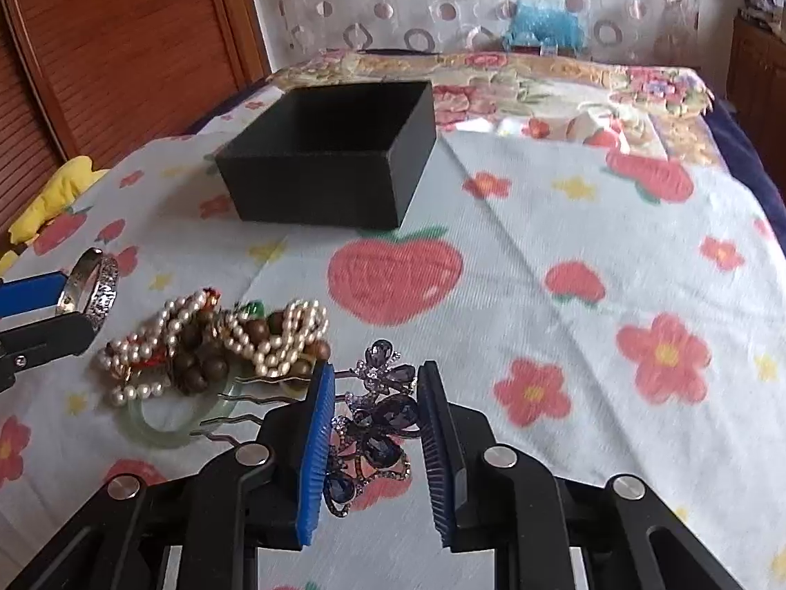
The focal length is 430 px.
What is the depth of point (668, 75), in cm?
98.2
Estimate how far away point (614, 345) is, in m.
0.184
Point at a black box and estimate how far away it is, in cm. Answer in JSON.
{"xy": [314, 160], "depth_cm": 24.9}
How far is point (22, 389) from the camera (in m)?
0.215
